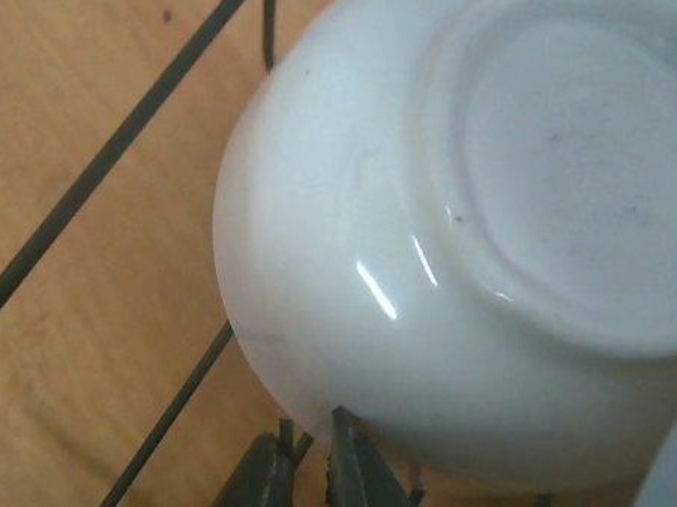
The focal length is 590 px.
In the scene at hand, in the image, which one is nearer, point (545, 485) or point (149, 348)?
point (545, 485)

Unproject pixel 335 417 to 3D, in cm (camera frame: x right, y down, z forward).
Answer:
(-0.1, 2.7, 9.6)

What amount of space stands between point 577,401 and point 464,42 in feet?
0.19

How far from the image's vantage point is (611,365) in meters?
0.09

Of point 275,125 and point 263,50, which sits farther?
point 263,50

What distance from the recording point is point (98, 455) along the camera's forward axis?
13.5 cm

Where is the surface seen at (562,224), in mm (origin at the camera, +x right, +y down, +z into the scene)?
(34, -5, 93)

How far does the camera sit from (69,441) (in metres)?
0.14

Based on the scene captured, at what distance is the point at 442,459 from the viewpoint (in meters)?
0.10

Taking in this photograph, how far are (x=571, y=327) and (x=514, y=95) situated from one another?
0.121 feet

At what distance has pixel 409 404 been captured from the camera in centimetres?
9.4

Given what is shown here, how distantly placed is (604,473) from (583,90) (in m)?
0.07

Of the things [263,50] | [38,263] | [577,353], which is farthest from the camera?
[263,50]

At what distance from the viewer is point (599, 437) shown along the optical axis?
0.10 meters

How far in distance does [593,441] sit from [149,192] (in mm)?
114

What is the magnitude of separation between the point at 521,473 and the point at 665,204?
0.164 ft

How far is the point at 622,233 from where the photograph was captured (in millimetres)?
94

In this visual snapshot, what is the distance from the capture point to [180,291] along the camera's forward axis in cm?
14.6

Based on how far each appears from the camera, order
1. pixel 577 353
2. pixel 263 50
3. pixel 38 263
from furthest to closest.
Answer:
pixel 263 50 → pixel 38 263 → pixel 577 353

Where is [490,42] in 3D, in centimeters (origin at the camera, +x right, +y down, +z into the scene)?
(2.4, -3.3, 9.3)

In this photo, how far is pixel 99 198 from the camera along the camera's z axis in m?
0.15

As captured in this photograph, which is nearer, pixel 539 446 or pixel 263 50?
pixel 539 446

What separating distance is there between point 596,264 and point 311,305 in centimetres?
4.5
